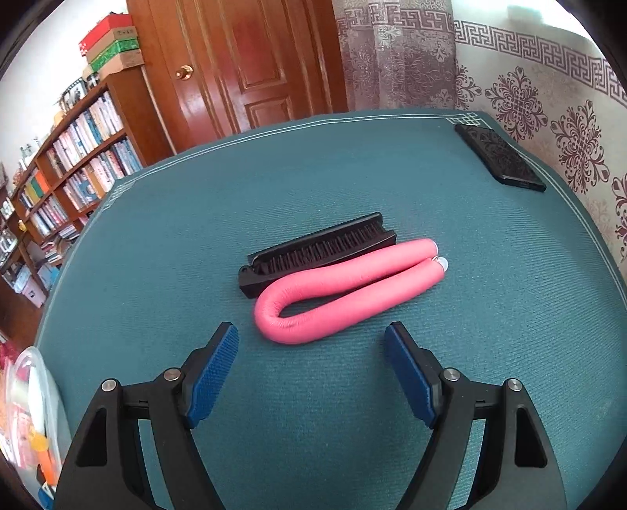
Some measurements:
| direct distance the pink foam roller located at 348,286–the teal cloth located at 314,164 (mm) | 165 |
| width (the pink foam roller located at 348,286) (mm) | 34 |
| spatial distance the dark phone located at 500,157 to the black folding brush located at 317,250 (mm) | 258 |
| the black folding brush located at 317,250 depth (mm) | 146 |
